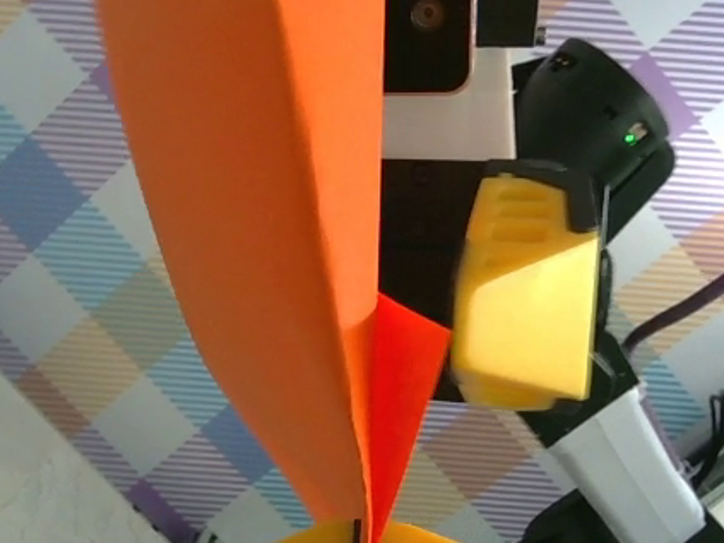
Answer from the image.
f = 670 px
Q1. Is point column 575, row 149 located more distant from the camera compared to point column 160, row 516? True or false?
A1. False.

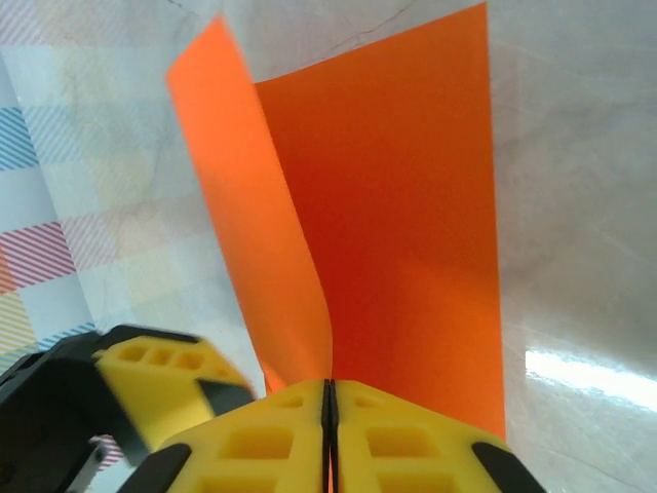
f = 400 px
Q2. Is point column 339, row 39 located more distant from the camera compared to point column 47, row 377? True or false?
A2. False.

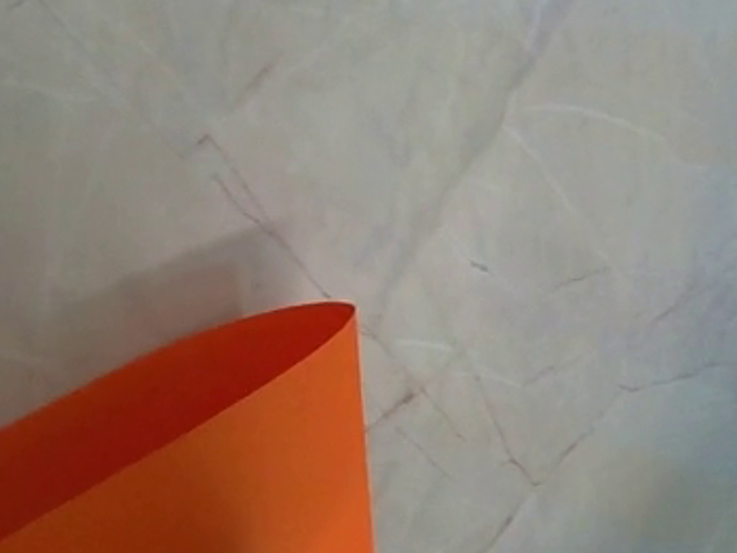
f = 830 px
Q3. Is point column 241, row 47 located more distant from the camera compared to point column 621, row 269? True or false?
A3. False.

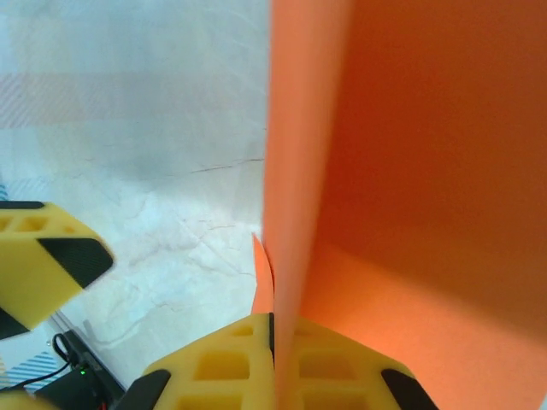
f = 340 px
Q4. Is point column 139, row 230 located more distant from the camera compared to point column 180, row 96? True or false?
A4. True.

